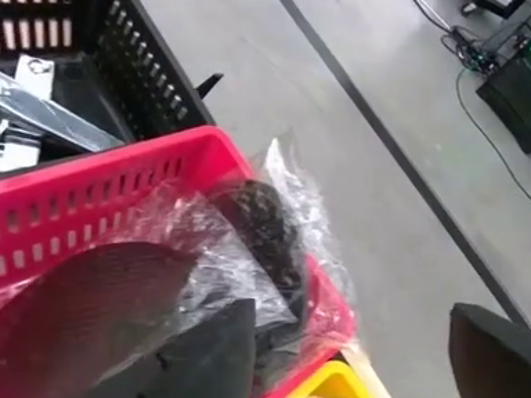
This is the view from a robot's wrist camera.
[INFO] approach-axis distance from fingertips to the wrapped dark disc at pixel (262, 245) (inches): 2.6
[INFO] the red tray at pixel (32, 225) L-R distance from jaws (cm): 11.5 left
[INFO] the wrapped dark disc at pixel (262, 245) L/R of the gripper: left
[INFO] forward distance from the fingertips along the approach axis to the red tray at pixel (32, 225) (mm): 63
